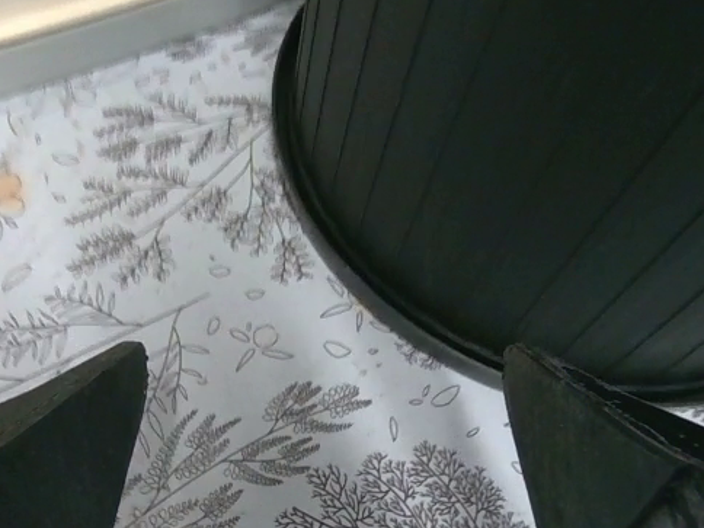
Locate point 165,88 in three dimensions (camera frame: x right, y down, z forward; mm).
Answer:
(-77, -72, 256)

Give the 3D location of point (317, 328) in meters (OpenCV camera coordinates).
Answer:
(-0.012, 0.022, 0.213)

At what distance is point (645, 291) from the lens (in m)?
0.159

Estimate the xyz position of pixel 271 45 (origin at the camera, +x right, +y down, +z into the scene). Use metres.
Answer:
(-0.035, -0.095, 0.274)

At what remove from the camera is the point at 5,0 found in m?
0.222

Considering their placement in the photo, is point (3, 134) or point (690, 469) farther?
point (3, 134)

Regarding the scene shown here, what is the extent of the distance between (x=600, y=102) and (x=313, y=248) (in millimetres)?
124

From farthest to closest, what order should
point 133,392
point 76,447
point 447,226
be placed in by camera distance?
point 447,226, point 133,392, point 76,447

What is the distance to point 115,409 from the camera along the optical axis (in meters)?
0.128

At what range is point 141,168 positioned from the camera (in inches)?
9.28

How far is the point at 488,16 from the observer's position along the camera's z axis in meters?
0.128

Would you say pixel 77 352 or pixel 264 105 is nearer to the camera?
pixel 77 352

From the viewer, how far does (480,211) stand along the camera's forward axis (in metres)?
0.163

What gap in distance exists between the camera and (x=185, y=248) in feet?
0.728

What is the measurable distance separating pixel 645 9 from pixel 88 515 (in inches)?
5.24

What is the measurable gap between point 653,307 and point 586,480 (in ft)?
0.249

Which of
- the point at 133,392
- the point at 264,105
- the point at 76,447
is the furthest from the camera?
the point at 264,105

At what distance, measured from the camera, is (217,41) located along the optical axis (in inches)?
10.66

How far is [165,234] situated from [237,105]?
0.066 meters

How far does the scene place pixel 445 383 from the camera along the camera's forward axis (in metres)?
0.209

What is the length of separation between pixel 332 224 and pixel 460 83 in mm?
87

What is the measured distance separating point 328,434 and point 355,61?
11.1 centimetres

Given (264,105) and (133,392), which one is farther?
(264,105)
